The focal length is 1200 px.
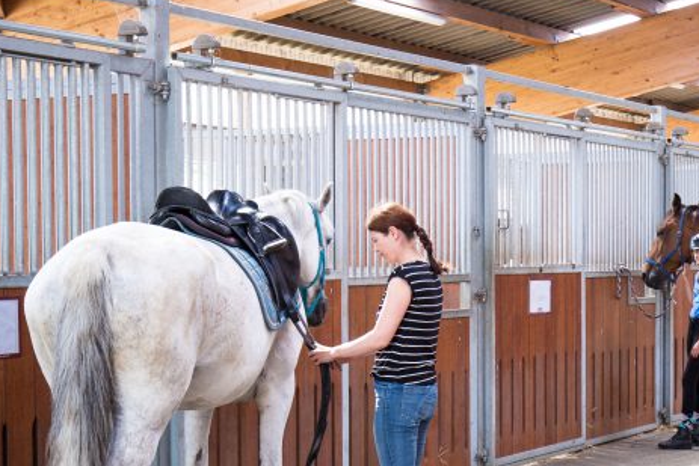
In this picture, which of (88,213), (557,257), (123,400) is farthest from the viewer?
(557,257)

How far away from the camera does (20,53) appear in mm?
5143

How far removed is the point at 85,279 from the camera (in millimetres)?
4032

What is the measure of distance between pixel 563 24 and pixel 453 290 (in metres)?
9.32

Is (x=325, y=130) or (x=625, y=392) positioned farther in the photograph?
(x=625, y=392)

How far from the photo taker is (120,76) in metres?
5.60

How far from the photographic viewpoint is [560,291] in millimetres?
8453

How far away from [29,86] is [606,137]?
515 cm

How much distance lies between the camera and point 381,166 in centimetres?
693

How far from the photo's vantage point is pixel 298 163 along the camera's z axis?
639 cm

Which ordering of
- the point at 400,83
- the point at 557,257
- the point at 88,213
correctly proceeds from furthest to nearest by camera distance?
1. the point at 400,83
2. the point at 557,257
3. the point at 88,213

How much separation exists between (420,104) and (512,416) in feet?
7.34

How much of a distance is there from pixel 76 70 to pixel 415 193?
2.45m

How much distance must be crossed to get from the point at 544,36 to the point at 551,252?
819 cm

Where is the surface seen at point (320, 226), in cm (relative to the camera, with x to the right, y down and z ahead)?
(-12, -3, 541)

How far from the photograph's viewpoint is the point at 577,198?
8729 millimetres

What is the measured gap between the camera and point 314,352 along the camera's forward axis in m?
4.73

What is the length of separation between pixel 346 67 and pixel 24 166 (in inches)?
79.8

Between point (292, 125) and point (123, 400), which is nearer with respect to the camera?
point (123, 400)

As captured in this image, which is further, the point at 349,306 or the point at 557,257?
the point at 557,257

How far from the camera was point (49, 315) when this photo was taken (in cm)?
414

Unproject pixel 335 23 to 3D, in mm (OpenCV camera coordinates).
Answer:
(-148, -2556, 14836)

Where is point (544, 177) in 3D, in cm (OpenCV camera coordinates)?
(138, -40, 842)
